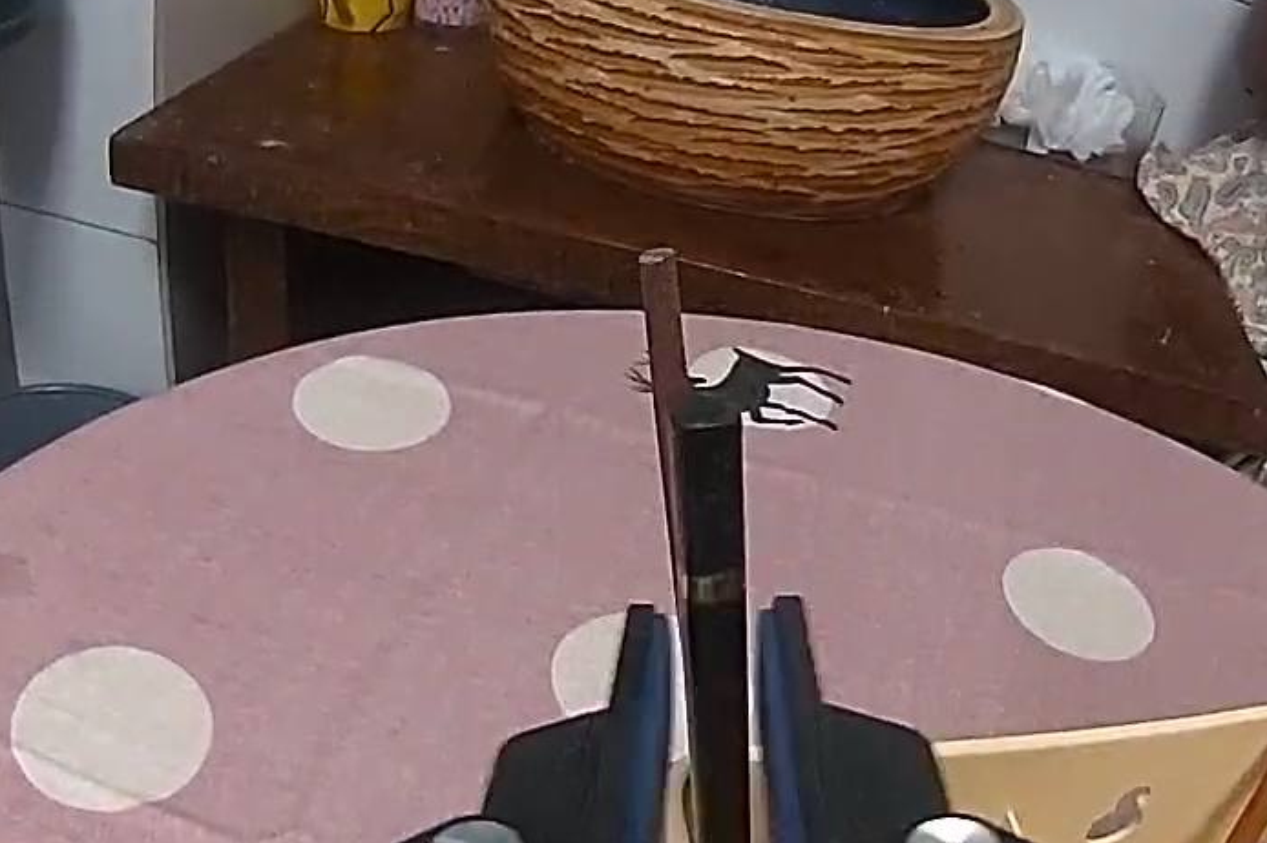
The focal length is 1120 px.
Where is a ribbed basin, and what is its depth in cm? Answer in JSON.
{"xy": [751, 57], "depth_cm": 61.6}
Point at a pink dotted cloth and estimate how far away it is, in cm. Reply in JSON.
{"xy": [130, 714], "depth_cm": 31.5}
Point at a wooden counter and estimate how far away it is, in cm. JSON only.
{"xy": [386, 148], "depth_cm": 70.4}
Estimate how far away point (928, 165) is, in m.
0.707
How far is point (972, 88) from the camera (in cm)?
67.8
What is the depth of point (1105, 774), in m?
0.196
